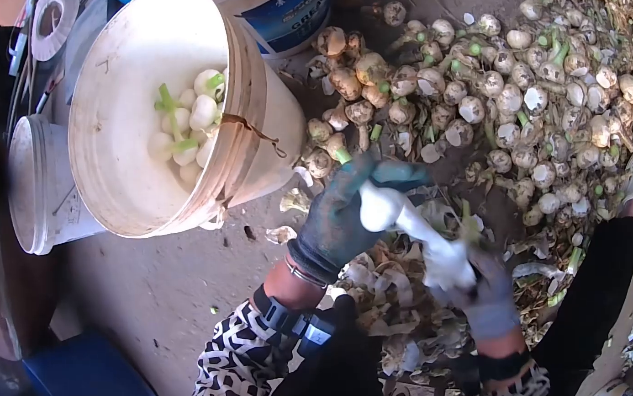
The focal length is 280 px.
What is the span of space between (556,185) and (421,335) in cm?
41.6

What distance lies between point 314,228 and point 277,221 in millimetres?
331

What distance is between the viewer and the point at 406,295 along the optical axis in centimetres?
46.3

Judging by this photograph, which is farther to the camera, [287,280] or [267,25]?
[267,25]

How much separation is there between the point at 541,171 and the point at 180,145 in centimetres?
67.4

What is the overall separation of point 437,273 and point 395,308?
25.3 cm

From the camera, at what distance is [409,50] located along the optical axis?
0.514 m

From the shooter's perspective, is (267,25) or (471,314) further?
(267,25)

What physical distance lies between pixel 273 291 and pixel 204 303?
0.481 metres

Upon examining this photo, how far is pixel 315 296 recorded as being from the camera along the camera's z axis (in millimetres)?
316

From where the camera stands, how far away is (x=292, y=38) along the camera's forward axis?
496 mm

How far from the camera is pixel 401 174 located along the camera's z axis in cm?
26.9

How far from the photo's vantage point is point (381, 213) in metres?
0.276

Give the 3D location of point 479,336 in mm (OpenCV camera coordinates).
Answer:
(199, 187, 287)

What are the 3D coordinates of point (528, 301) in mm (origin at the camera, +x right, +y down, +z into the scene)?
(490, 269, 501)

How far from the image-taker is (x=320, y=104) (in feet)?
1.802

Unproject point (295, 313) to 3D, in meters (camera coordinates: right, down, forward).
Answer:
(-0.027, 0.131, 0.301)

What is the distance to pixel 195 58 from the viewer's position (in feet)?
1.382

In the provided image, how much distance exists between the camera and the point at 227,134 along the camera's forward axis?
236 mm

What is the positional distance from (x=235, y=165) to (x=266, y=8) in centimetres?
27.5
